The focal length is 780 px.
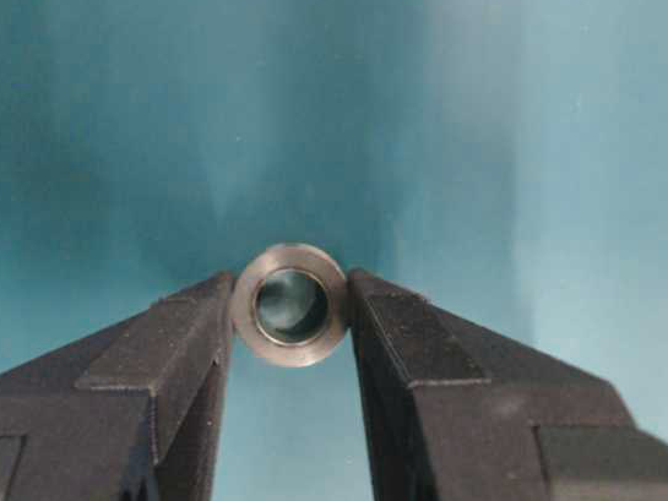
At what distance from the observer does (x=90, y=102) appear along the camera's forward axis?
16.1cm

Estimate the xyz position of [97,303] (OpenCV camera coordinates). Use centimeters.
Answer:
(-5.0, 1.1, 16.3)

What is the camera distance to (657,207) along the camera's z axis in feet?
0.563

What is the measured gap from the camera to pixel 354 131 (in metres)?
0.165

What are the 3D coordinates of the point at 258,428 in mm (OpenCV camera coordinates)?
(-17, 39, 170)

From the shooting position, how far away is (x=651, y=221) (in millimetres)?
172

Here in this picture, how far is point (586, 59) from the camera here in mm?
168

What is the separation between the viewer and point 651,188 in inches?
6.74

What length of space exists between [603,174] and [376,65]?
0.178 feet

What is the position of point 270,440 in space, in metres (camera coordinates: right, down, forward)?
(-0.014, 0.042, 0.170)

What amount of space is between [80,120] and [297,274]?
0.056 m

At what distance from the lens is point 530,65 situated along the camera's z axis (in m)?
0.167

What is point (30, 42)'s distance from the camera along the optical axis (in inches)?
6.22

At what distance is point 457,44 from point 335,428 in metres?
0.087

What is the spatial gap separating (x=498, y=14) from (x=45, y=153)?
99 mm

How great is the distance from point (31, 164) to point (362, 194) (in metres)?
0.069

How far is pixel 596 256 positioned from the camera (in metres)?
0.171

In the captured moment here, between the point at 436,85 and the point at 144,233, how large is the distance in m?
0.069
